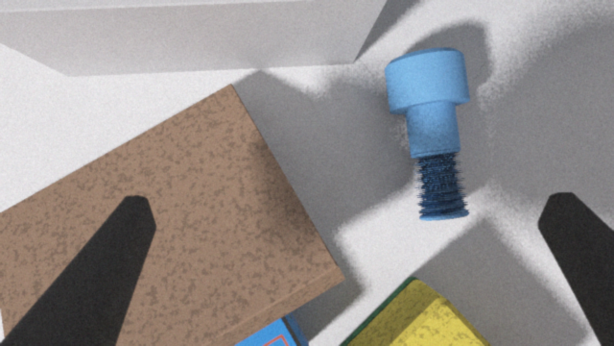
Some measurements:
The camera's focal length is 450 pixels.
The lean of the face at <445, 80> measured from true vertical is 82 degrees.
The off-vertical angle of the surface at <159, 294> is 60 degrees.
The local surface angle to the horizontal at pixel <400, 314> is 90 degrees.
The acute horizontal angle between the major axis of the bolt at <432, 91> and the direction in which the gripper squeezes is 83 degrees.
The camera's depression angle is 87 degrees.
